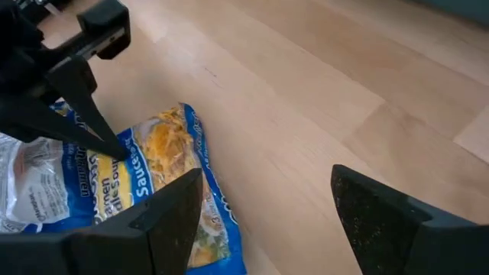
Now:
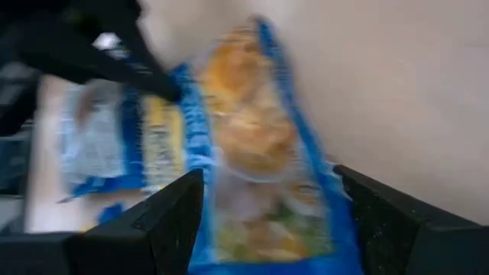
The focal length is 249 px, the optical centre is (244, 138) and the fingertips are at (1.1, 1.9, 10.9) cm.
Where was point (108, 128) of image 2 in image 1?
[52, 179]
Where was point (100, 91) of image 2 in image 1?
[43, 147]
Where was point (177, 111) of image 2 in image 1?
[125, 167]
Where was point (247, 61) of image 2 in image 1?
[178, 136]
